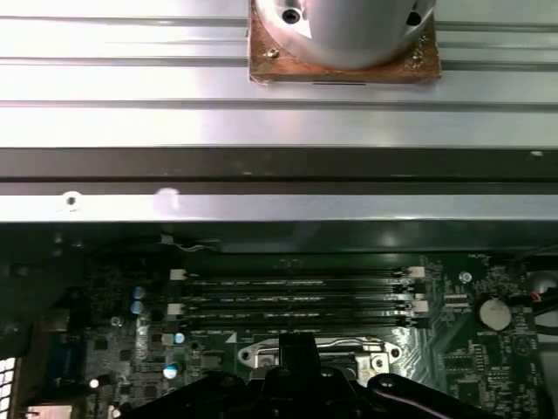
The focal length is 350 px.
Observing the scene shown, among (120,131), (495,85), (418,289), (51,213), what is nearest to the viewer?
(51,213)

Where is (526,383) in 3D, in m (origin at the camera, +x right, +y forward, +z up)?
(0.158, 0.217, -0.108)

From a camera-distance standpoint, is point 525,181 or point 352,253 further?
point 352,253

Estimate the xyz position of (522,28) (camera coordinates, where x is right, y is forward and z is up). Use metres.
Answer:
(0.216, 0.301, 0.162)

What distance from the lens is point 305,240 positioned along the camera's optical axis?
0.622 ft

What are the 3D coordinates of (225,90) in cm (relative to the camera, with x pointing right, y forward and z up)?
(-4.2, 27.9, 9.9)

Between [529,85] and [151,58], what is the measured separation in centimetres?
31.8

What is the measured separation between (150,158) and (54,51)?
0.902 feet

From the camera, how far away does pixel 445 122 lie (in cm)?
28.0

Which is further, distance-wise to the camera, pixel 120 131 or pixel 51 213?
pixel 120 131

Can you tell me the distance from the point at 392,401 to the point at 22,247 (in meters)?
0.15

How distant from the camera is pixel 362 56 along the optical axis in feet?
0.87

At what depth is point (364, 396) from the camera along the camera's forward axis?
0.10 m

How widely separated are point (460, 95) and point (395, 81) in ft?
0.19

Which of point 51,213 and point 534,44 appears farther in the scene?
point 534,44

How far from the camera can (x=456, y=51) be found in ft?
0.96

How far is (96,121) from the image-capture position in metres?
0.27

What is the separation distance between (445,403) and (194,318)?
15.5cm

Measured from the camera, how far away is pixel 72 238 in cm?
16.4

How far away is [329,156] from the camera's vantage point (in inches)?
3.37

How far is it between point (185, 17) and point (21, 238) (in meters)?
0.24

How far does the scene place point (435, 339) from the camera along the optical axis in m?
0.22

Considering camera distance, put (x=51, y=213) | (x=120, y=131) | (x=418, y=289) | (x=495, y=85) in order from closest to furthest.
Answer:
(x=51, y=213)
(x=418, y=289)
(x=120, y=131)
(x=495, y=85)
